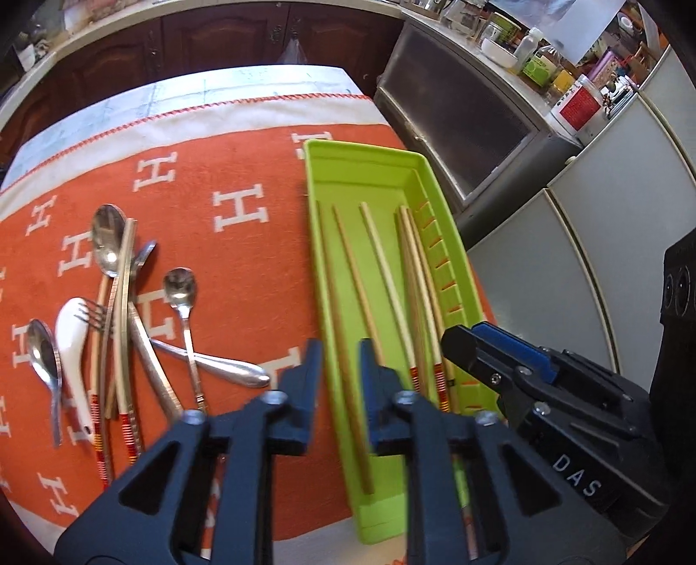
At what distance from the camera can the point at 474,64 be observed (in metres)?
0.441

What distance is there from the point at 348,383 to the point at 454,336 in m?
0.089

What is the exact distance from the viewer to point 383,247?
234mm

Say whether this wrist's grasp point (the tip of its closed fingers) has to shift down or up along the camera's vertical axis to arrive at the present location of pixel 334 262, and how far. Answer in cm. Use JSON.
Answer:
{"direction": "up", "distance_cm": 4.3}

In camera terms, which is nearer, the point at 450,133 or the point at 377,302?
the point at 377,302

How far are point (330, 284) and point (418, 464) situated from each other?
0.534 ft

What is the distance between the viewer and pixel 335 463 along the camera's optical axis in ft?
0.510

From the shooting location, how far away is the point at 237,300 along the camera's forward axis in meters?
0.187

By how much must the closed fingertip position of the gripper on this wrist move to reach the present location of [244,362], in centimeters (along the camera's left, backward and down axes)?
(6.7, -4.0, 2.7)

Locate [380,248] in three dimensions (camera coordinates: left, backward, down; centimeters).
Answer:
(-3.4, -22.7, -2.2)

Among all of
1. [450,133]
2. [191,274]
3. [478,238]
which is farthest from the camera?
[478,238]

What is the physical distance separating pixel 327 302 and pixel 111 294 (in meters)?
0.170

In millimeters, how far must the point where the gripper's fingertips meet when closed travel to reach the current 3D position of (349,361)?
64

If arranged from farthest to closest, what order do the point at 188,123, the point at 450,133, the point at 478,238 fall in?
the point at 478,238, the point at 450,133, the point at 188,123

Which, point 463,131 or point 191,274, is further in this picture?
point 463,131

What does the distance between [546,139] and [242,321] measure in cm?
61.8

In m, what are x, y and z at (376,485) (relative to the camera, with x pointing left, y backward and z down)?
(-0.027, -0.151, 0.157)

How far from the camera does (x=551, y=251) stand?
45.3 centimetres

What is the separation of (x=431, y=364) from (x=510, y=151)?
1.796 feet

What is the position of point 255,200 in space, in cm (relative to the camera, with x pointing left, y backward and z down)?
(7.7, -22.4, -6.5)

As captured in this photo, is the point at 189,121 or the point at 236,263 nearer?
the point at 236,263

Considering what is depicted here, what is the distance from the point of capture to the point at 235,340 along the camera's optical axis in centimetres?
17.5

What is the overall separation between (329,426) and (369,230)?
0.164 metres

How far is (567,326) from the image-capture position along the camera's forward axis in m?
0.433

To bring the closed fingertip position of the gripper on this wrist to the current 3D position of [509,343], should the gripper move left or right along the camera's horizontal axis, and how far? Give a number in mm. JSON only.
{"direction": "right", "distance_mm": 83}

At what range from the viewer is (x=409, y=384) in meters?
0.188

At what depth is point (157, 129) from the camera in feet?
0.757
